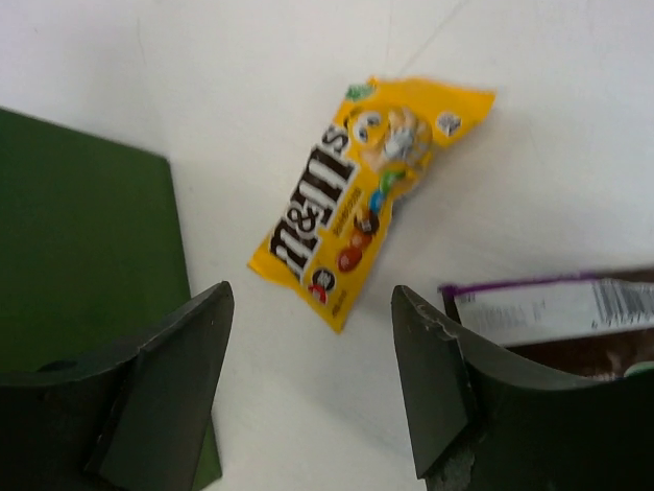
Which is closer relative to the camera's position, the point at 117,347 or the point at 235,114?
the point at 117,347

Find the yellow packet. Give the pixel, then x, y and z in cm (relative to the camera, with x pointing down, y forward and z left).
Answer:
(360, 196), at (-2.1, 17.7, -1.4)

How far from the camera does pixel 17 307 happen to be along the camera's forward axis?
17.1 centimetres

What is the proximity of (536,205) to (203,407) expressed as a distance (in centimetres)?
15.2

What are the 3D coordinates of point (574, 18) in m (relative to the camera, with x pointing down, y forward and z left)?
(-0.097, 0.173, -0.105)

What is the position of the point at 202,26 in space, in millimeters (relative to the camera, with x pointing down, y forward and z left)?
(-148, 275, 84)

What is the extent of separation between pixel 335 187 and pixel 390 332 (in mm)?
76

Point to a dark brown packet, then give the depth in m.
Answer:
(579, 322), 0.140 m

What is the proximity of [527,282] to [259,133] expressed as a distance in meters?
0.17

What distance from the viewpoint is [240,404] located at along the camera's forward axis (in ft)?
0.79

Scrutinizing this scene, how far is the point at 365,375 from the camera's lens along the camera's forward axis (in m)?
0.21

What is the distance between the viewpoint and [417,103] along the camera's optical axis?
17.0cm

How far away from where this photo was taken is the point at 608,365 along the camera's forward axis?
0.13m

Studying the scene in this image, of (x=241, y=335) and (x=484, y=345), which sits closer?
(x=484, y=345)

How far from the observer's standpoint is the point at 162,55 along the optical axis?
0.960 ft

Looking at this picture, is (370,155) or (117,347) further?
(370,155)

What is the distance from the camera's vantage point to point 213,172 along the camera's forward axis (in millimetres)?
262

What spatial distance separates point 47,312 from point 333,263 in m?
0.13

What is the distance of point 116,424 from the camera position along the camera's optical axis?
69 millimetres
